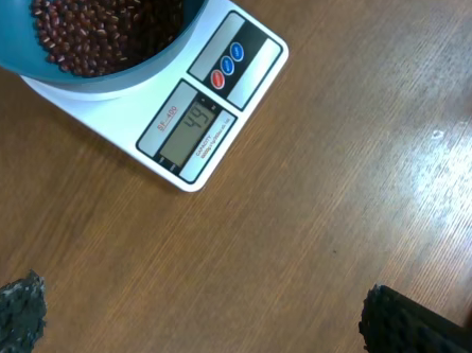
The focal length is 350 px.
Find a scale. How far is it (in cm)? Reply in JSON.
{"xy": [172, 119], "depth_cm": 27.6}
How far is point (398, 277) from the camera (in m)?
0.292
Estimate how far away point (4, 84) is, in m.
0.294
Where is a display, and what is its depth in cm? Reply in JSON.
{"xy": [198, 119], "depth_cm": 27.9}
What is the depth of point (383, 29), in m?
0.316
